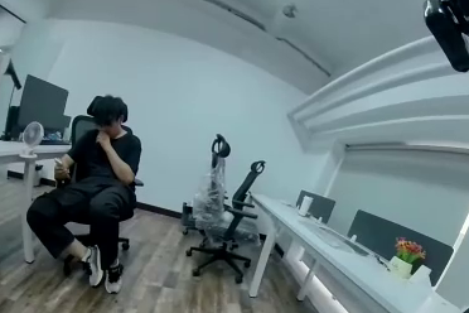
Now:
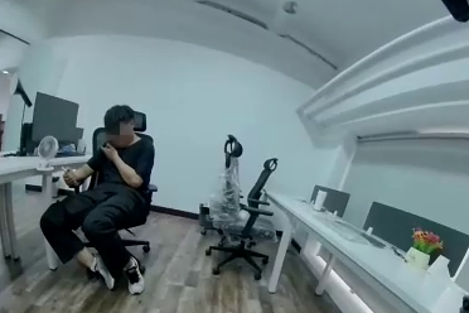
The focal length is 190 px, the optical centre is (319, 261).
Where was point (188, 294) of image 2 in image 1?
[166, 296]
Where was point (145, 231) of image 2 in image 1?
[126, 228]
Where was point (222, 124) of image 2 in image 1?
[211, 123]
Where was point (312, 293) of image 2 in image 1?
[293, 298]
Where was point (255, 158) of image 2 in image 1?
[242, 159]
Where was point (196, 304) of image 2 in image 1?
[174, 306]
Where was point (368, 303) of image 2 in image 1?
[350, 310]
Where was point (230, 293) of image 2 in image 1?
[209, 296]
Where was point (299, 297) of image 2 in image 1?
[280, 302]
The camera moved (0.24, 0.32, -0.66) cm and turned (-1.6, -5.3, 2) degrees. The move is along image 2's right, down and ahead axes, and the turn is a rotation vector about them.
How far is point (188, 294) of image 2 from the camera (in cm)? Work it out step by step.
Same point in image 1: (166, 296)
Lens distortion: too large to triangulate
Depth by eye ≈ 119.0 cm
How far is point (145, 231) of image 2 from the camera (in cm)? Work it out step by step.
Same point in image 1: (126, 228)
Lens distortion: too large to triangulate
Depth by eye ≈ 168.7 cm
